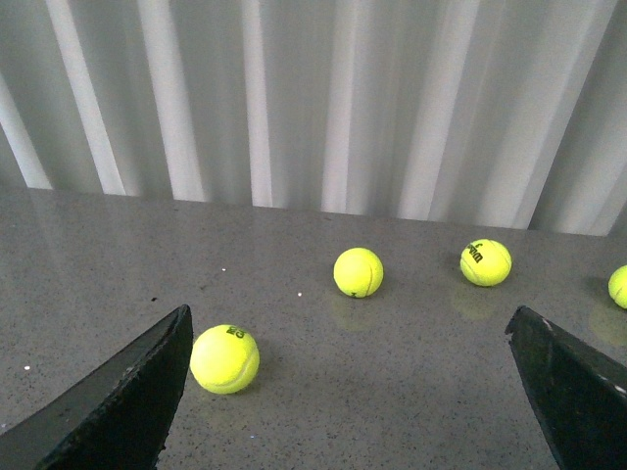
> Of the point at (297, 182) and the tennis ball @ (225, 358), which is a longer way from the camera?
the point at (297, 182)
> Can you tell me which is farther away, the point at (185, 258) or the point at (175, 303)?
the point at (185, 258)
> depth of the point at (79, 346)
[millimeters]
433 millimetres
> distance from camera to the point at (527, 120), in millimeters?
636 millimetres
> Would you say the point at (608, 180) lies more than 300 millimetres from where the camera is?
yes
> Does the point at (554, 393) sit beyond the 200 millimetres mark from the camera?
no
